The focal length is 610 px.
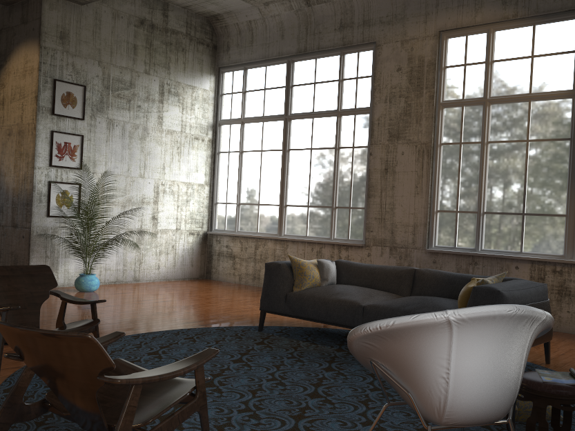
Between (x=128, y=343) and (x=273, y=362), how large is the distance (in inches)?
61.0

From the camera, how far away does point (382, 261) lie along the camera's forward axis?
32.5 ft

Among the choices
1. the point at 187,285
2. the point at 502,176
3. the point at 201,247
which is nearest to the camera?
the point at 502,176

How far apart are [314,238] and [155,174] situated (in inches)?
128

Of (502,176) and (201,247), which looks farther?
(201,247)

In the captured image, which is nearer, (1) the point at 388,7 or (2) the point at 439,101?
(2) the point at 439,101

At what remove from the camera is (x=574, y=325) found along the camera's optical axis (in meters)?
7.94

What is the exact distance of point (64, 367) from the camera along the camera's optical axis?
2898 millimetres

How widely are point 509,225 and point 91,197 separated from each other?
6356 mm

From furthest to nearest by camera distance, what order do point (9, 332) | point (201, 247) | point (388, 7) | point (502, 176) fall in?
1. point (201, 247)
2. point (388, 7)
3. point (502, 176)
4. point (9, 332)

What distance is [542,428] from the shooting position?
3.35 metres

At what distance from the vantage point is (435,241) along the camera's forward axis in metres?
9.37

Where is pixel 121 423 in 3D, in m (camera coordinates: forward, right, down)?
(2.82, -0.76, 0.95)

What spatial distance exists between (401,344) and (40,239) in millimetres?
8609

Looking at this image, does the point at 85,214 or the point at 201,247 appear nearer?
the point at 85,214

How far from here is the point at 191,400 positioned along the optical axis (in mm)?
3262

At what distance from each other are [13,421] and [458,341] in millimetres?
2332

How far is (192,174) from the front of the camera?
12292 millimetres

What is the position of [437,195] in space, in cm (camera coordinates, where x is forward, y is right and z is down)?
(937, 232, -31)

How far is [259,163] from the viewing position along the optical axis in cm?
1187

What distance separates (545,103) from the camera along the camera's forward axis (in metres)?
8.37

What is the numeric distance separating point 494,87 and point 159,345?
6004mm

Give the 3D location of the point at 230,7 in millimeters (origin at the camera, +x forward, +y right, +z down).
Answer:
(11683, -1065, -3938)
